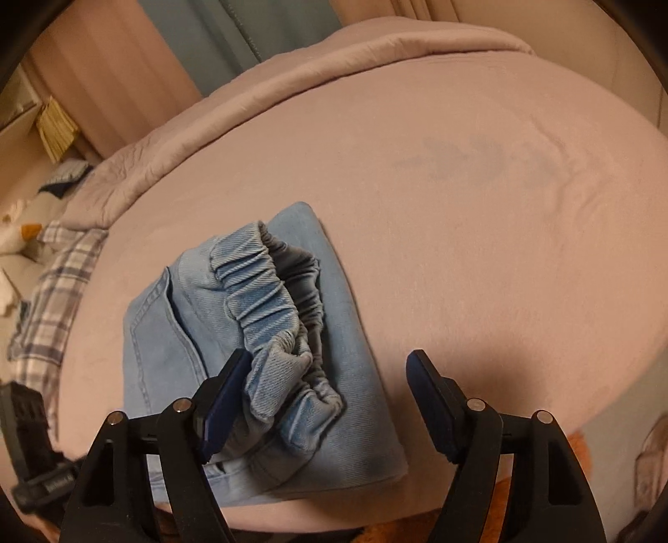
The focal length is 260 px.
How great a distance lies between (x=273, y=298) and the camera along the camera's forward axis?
118 mm

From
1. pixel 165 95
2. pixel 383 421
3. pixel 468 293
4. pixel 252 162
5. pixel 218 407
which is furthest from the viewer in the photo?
pixel 165 95

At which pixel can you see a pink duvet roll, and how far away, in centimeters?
[334,63], 43.3 centimeters

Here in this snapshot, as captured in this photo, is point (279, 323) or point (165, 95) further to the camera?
point (165, 95)

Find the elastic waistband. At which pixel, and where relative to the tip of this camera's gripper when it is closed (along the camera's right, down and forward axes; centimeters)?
[272, 301], offset (-2.9, -3.0, -1.1)

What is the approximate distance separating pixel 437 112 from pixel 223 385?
334 mm

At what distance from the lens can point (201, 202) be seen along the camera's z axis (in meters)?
0.343

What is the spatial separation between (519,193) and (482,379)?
0.137 m

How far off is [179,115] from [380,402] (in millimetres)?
1483

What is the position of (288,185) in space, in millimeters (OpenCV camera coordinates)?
(-47, -108, 259)

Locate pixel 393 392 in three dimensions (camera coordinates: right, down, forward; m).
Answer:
(0.030, 0.053, 0.119)

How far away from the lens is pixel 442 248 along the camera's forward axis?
15.0 centimetres

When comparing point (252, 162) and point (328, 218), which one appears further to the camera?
point (252, 162)

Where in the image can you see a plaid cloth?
(50, 293)

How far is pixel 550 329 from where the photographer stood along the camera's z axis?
0.324ft

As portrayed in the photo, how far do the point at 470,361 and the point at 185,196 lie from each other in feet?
1.601

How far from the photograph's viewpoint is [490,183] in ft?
0.524

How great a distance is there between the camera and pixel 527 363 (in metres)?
0.097

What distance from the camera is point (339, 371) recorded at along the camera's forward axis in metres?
0.126

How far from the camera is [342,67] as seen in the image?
440 millimetres
